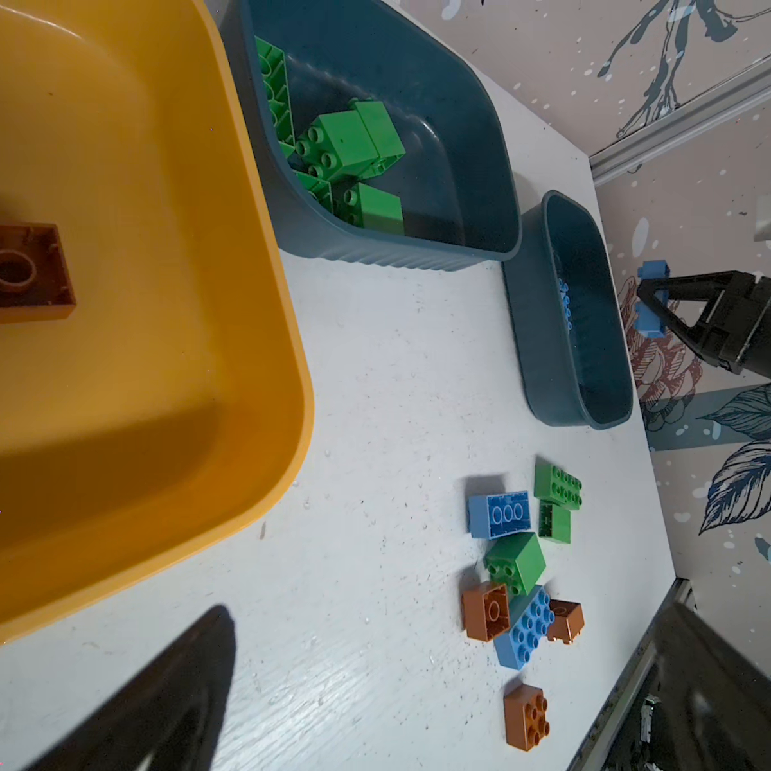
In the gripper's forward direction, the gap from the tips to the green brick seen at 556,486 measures 28.8cm.
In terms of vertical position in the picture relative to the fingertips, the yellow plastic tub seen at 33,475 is further up.
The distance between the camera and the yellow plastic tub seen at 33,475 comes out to 17.2cm.
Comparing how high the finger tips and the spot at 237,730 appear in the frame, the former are higher.
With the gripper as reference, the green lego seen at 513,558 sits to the right.
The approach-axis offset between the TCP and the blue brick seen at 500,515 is 21.7cm.
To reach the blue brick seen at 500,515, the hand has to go right.
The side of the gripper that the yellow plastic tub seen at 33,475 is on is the left.
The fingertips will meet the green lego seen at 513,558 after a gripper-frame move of 6.0cm to the right, 19.7cm down and 19.4cm forward.
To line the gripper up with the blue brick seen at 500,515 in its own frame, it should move 5.1cm to the right and 17.6cm down.
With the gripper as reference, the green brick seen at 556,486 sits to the right.
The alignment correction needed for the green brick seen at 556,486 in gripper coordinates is 11.9cm to the right and 20.6cm down.
